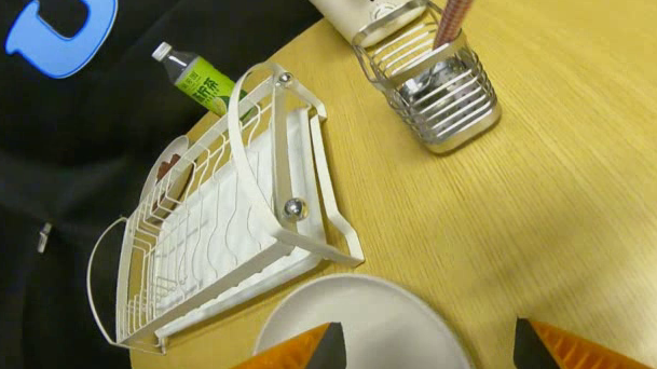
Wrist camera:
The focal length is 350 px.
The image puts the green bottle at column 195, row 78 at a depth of 48.9 centimetres.
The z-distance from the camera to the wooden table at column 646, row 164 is 15.7 centimetres.
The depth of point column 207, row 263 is 43.6 centimetres.
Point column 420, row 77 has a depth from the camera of 22.1 centimetres.
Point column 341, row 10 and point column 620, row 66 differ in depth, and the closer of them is point column 620, row 66.
